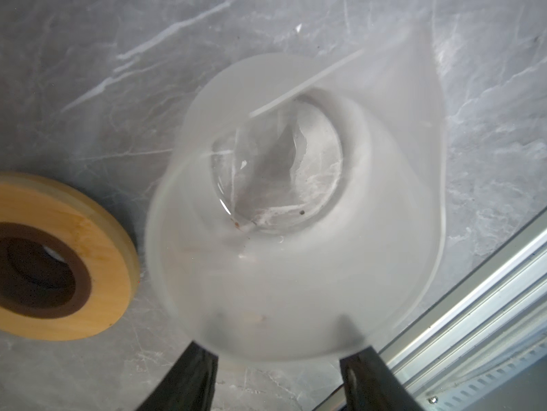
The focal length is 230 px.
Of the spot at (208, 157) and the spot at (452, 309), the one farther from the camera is the spot at (452, 309).
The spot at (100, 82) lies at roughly 11.5 cm from the camera.
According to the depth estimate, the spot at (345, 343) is 9.1 cm from the camera.
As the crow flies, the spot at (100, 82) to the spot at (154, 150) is 3.7 cm.
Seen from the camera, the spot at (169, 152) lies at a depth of 13.0 cm.
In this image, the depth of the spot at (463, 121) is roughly 13.0 cm.
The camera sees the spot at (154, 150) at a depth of 12.9 cm.
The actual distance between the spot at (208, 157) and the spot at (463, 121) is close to 14.9 cm.
